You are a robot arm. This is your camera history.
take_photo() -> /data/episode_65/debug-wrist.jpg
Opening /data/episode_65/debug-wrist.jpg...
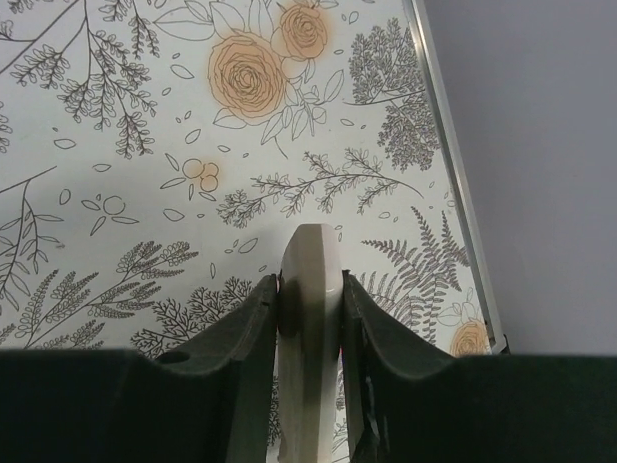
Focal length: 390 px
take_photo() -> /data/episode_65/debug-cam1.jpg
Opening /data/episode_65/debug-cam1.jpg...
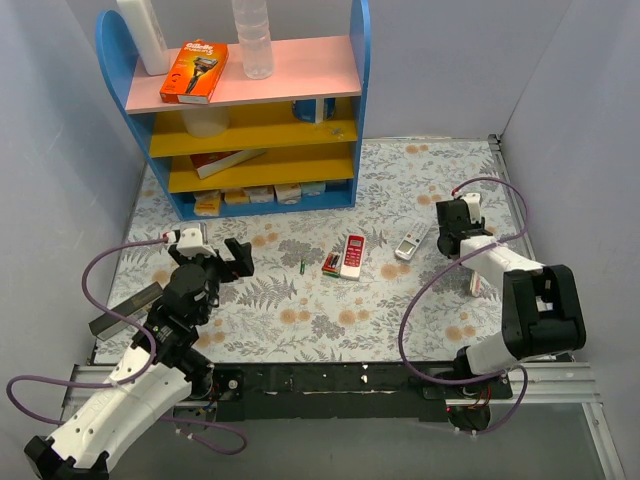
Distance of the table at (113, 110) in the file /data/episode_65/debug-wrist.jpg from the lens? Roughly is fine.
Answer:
6 inches
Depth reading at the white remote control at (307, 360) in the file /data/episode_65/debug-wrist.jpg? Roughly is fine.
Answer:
5 inches
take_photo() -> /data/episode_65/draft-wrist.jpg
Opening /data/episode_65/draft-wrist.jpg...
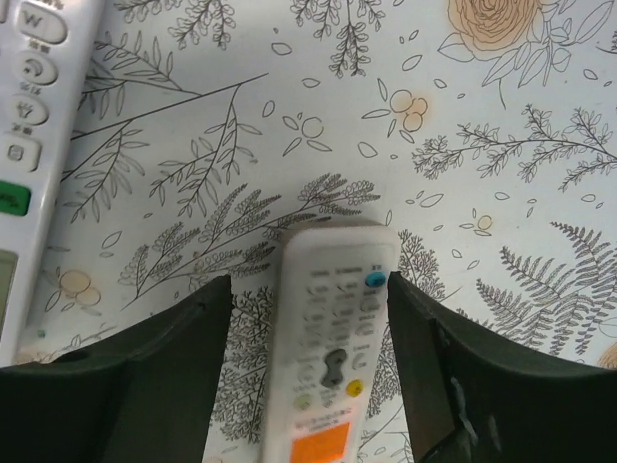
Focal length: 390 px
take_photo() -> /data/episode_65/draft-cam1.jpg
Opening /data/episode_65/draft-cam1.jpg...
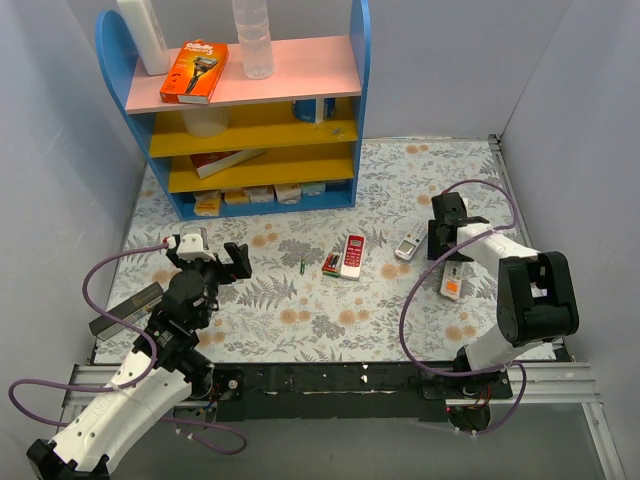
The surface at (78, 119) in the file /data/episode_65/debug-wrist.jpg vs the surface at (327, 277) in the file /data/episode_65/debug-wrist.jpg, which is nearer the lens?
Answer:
the surface at (327, 277) in the file /data/episode_65/debug-wrist.jpg
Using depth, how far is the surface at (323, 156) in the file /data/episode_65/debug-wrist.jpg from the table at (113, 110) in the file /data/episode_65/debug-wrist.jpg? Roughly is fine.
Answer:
4 inches
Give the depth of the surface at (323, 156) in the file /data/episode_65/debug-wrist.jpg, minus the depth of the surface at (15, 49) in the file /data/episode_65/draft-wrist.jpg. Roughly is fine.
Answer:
4 inches
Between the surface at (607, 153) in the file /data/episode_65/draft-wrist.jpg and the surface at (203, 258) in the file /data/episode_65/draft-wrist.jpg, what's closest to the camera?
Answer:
the surface at (203, 258) in the file /data/episode_65/draft-wrist.jpg
